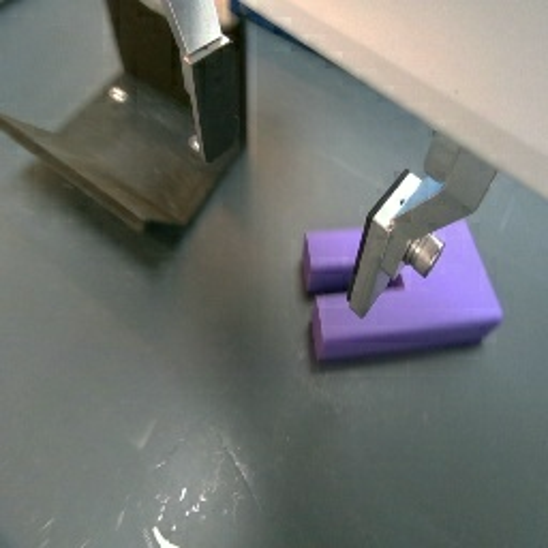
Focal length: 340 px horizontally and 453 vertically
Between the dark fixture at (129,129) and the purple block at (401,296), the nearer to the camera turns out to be the purple block.
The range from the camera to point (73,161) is 0.199 meters.
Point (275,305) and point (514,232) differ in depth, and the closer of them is point (275,305).
